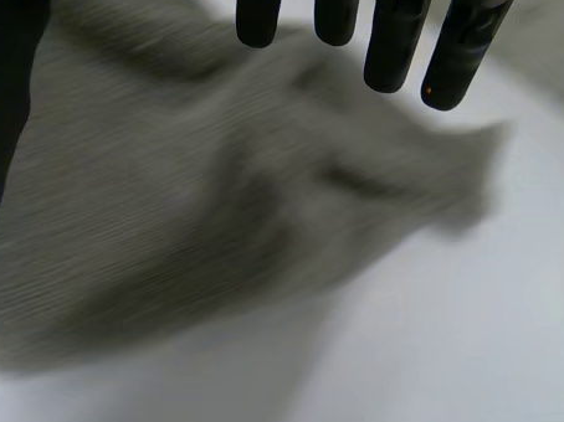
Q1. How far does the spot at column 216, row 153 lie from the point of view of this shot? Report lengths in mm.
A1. 297 millimeters

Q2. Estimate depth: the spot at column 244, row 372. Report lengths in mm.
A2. 204 millimeters

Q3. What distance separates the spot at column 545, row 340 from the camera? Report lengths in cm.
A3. 29.2 centimeters

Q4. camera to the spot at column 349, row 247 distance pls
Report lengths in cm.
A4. 28.4 centimeters

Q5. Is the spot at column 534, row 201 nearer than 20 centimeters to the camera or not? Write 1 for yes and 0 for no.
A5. 0

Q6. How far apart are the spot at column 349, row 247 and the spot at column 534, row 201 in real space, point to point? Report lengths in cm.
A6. 20.1 centimeters

